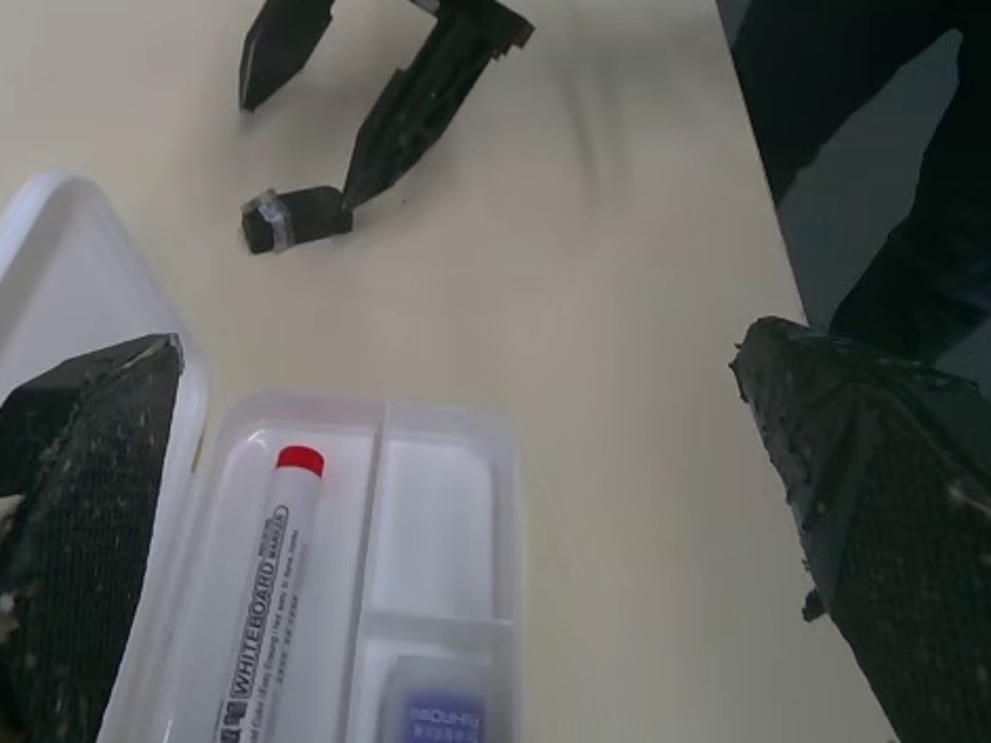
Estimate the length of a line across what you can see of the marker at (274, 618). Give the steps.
Real size ~ 1.4 cm
Edge pixels: (240, 613), (294, 622)
Apparent size = sqrt((294 - 240)**2 + (622 - 613)**2) = 55 px
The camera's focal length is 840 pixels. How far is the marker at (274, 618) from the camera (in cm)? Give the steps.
Distance = focal length * real size / apparent size = 840 * 1.4 / 55 = 21.4 cm
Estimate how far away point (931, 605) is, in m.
0.068
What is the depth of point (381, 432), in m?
0.248
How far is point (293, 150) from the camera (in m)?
0.342
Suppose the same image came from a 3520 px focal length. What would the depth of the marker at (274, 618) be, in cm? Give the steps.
Distance = focal length * real size / apparent size = 3520 * 1.4 / 55 = 89.6 cm
